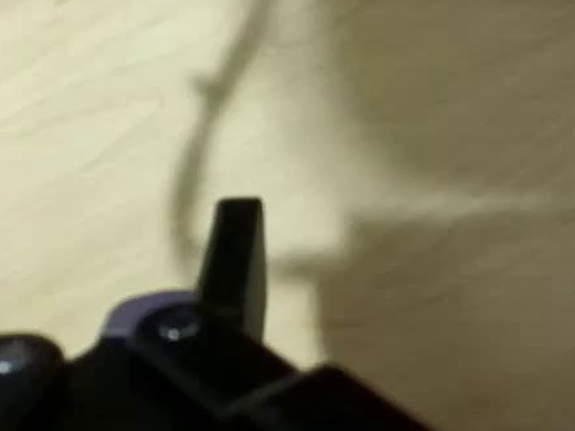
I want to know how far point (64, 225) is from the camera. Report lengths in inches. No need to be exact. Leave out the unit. 19
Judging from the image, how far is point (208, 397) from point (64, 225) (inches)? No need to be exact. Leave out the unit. 16
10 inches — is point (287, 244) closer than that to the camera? no
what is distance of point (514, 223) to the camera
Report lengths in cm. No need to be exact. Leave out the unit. 47
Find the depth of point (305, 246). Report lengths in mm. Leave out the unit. 481
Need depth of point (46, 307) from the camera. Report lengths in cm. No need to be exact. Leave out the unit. 50
